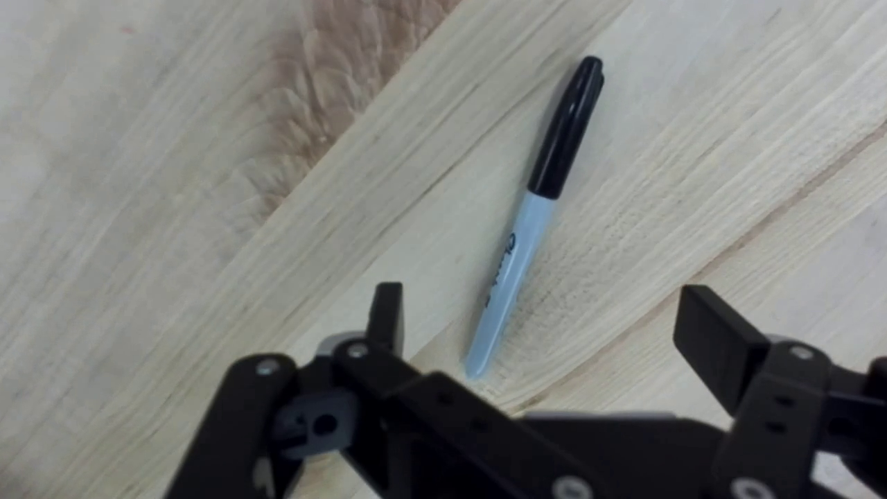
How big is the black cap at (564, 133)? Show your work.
Actual span ≈ 5.0 cm
Edges: (541, 195), (594, 58)
Span in the image = √((594 − 541)² + (195 − 58)²) = 147 px
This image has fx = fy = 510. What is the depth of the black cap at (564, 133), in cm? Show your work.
Distance = focal length × actual span ÷ span in the image = 510 × 5.0 ÷ 147 = 17.3 cm
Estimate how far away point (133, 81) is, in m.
0.183
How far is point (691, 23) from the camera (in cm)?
17.9
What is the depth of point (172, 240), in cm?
20.5
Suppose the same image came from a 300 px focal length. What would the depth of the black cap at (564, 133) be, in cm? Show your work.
Distance = focal length × actual span ÷ span in the image = 300 × 5.0 ÷ 147 = 10.2 cm
